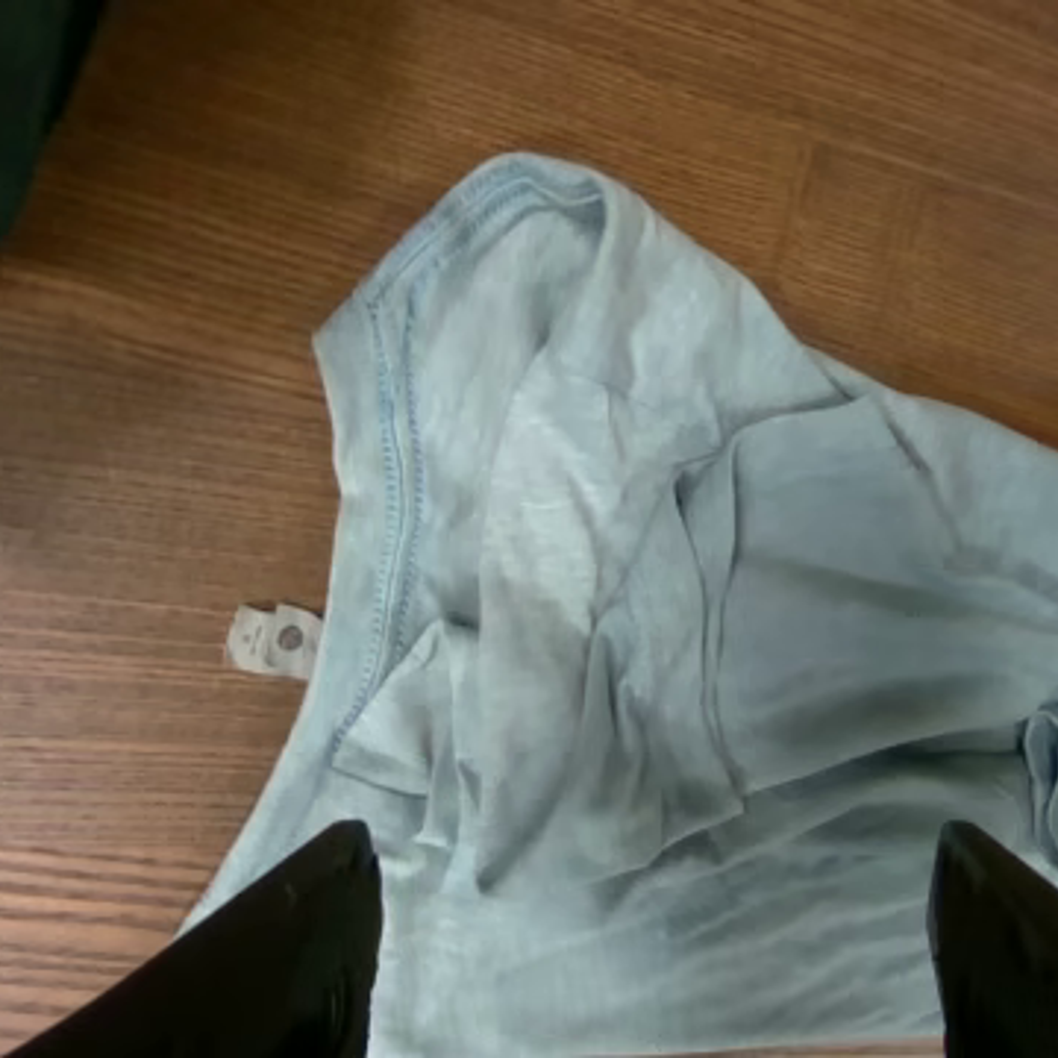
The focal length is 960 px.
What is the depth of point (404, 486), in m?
0.24
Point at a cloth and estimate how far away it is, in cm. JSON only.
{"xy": [756, 621], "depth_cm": 27.9}
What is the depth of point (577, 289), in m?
0.24
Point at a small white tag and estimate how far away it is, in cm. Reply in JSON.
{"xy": [271, 642], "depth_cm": 23.9}
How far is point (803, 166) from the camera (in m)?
0.26
